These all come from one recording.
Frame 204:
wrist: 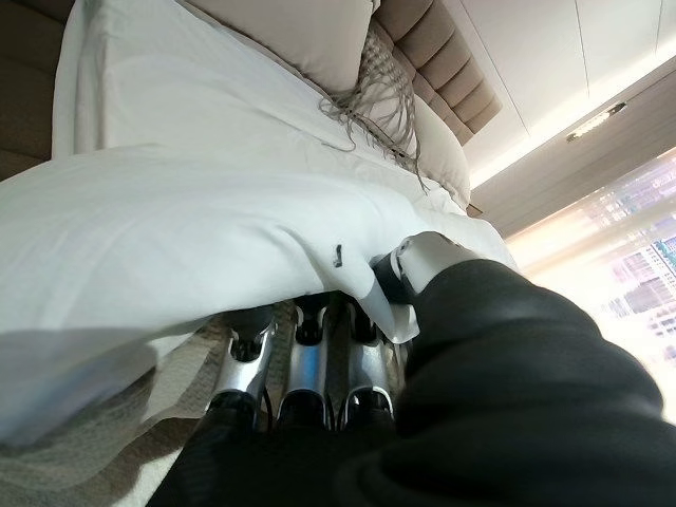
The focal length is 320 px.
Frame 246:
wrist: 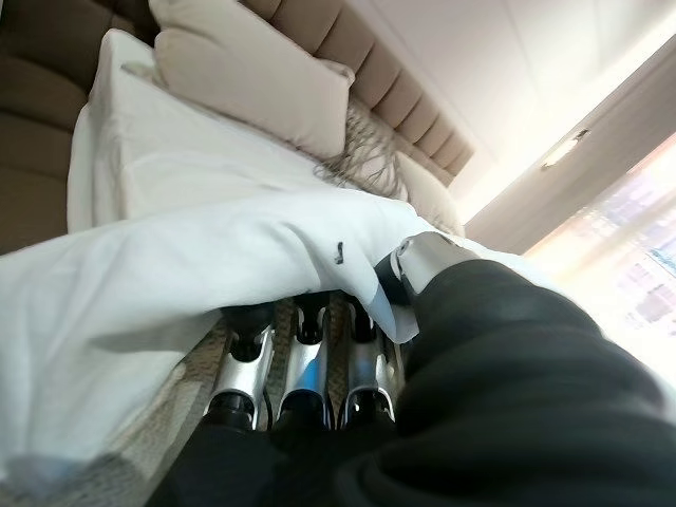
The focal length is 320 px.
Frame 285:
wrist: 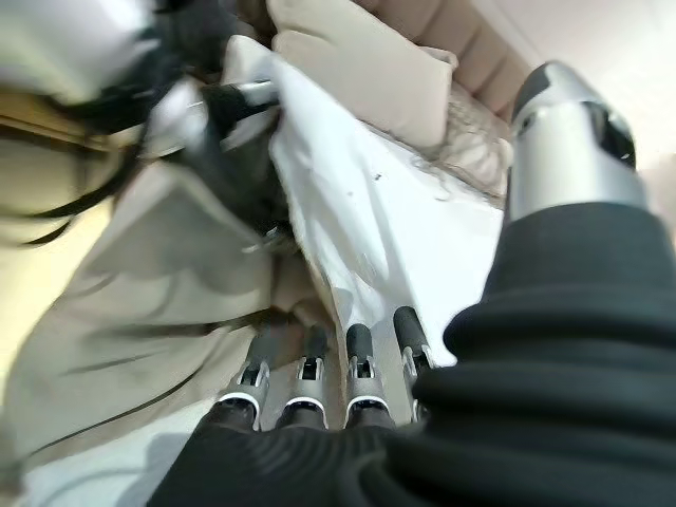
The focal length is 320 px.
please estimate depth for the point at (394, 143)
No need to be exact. 0.93 m
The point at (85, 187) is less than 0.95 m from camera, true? Yes
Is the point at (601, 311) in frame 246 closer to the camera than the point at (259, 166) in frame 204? No
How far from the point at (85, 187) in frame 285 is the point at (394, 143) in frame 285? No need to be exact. 0.78 m
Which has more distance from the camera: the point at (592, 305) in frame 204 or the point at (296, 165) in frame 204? The point at (592, 305) in frame 204
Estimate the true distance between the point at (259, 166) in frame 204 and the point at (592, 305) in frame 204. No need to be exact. 2.80 m
